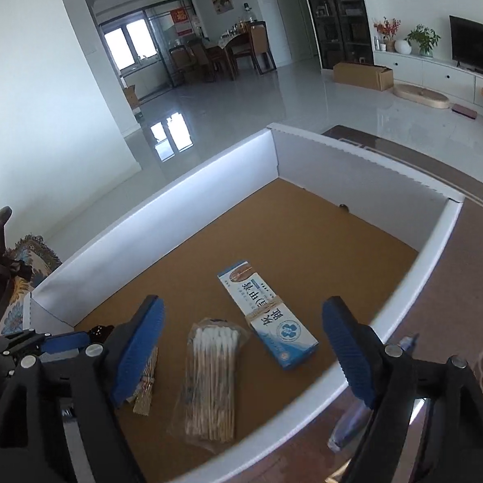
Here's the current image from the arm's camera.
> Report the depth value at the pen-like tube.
15.6 centimetres
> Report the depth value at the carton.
21.4 centimetres
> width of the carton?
3.6 centimetres
